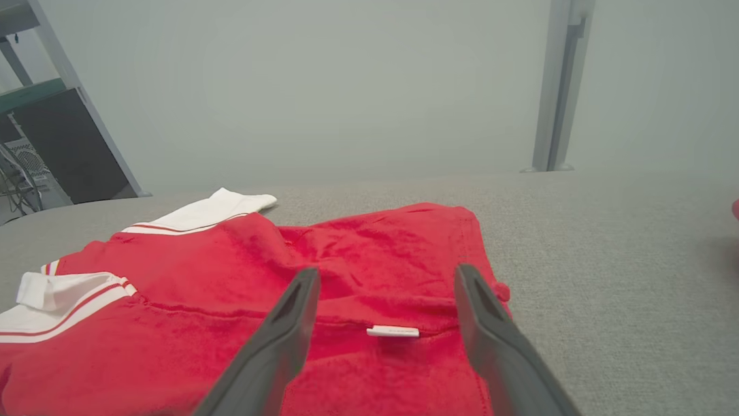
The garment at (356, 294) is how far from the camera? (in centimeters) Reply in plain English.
The range from the camera to the garment at (356, 294) is 22.2 centimeters.
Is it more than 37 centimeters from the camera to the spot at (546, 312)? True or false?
false
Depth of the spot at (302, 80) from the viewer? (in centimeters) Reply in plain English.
In this image, the depth of the spot at (302, 80) is roughly 67.8 centimeters.
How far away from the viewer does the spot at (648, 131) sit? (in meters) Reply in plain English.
Along the camera's viewing axis, the spot at (648, 131) is 0.604 meters out.
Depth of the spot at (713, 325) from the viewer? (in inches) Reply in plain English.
The distance between the lens and the spot at (713, 325) is 7.2 inches.
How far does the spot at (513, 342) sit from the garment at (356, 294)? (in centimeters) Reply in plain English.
The Euclidean distance from the garment at (356, 294) to the spot at (513, 342) measures 15.6 centimeters.
